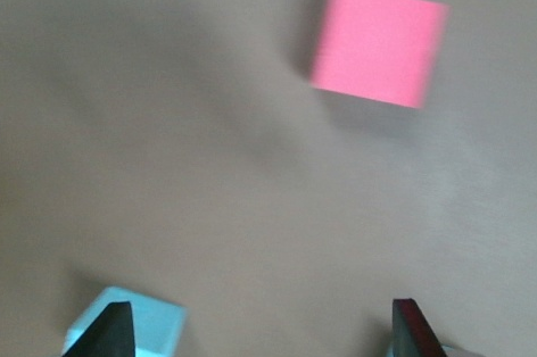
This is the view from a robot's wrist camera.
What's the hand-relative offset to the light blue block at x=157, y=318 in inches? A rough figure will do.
3 inches to the left, then 3 inches down, then 6 inches forward
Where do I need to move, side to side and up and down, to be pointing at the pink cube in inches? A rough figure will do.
2 inches to the right, then 4 inches up
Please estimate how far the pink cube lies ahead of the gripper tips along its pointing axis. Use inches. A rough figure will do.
4 inches
